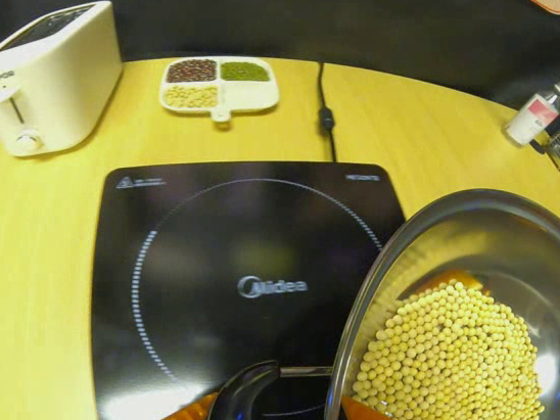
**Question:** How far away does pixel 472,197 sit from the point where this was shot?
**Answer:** Pixel 472,197 appears at a camera distance of 16.3 centimeters.

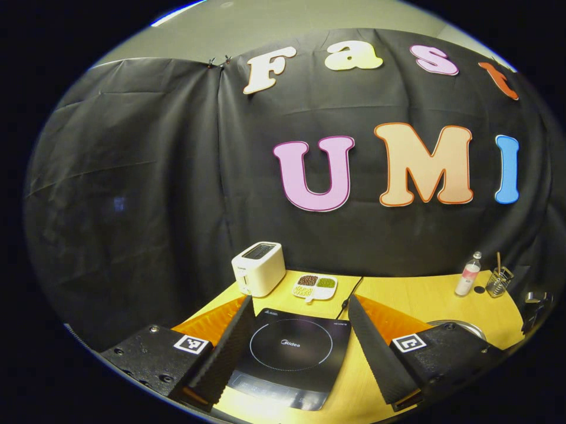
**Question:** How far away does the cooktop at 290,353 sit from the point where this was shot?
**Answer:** The cooktop at 290,353 appears at a camera distance of 31.1 centimeters.

